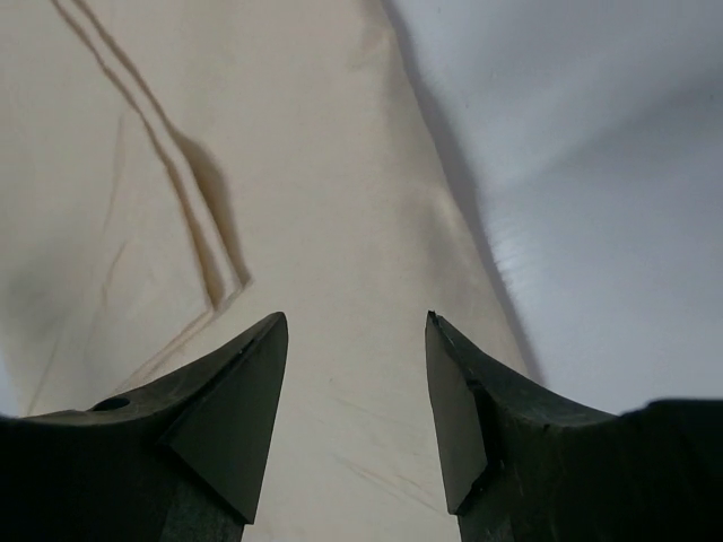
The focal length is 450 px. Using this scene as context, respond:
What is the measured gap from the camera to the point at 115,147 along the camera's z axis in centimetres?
30.2

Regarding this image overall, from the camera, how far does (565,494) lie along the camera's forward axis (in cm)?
5.0

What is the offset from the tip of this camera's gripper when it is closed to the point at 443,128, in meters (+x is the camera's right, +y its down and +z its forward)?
(0.041, -0.087, 0.066)

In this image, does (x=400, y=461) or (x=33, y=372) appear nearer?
(x=400, y=461)

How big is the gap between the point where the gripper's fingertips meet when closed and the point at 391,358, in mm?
138

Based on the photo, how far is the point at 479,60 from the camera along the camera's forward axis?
7.79 inches

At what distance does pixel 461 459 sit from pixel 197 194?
25.5cm

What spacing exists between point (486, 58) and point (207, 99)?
161 millimetres

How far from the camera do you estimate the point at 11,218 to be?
1.251ft

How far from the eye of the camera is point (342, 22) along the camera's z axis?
0.21 meters

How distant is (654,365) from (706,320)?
3.3 centimetres

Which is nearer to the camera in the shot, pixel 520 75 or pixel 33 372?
pixel 520 75

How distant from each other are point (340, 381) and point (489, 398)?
23.7cm

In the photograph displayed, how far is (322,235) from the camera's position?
26.5 cm

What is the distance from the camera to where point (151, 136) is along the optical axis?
0.29 m

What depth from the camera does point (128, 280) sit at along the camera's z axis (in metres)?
0.35

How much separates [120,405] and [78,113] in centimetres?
30.8

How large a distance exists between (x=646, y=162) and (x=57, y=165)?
385mm

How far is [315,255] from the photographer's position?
10.73 inches

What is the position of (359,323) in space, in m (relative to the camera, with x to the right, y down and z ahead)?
(-0.007, 0.034, 0.280)

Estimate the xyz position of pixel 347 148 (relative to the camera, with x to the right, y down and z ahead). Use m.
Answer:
(-0.012, -0.064, 0.238)

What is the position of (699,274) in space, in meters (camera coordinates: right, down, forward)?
(0.147, 0.003, 0.196)

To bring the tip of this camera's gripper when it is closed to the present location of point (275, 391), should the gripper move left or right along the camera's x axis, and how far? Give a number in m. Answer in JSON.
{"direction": "left", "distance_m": 0.023}

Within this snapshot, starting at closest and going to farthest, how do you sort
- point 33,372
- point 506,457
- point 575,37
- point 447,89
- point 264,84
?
1. point 506,457
2. point 575,37
3. point 447,89
4. point 264,84
5. point 33,372

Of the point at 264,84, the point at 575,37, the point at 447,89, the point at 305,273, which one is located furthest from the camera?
the point at 305,273

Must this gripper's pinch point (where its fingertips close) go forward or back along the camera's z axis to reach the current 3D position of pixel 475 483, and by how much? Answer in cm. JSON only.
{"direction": "back", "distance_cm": 7.1}

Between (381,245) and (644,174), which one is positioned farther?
(381,245)
